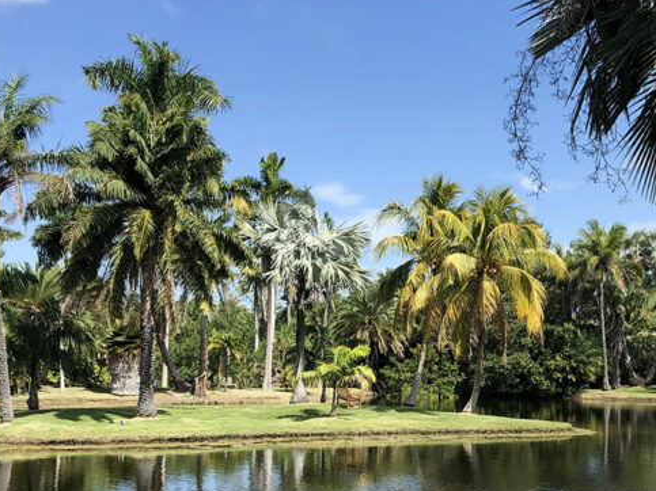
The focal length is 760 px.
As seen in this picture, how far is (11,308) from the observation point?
3701 centimetres

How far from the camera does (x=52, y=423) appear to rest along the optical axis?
107 feet

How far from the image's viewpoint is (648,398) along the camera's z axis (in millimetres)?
59987

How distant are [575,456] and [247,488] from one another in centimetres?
1371

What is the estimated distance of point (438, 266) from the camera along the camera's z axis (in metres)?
39.3

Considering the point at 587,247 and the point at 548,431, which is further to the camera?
the point at 587,247

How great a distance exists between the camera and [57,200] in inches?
1303

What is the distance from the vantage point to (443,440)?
33.2m

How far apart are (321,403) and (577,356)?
33.3 m

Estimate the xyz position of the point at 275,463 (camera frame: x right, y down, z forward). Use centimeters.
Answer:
(-180, 764, 2658)

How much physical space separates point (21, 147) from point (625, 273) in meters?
54.6

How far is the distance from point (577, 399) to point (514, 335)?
8033 millimetres

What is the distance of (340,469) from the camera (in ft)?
82.6

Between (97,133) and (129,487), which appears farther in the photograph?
(97,133)

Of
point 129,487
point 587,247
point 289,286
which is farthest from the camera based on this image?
point 587,247

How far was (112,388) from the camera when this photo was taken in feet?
172

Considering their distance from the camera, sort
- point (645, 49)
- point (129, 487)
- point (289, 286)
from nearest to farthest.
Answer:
point (645, 49), point (129, 487), point (289, 286)

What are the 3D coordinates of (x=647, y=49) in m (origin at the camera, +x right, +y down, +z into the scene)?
(3.37, -2.08, 7.75)

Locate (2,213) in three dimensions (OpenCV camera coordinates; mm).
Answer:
(-13190, -1211, 33734)

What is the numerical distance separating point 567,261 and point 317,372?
137 feet

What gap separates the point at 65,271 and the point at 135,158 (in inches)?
244

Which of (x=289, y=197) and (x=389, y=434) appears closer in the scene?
(x=389, y=434)

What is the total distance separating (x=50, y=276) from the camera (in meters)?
39.4
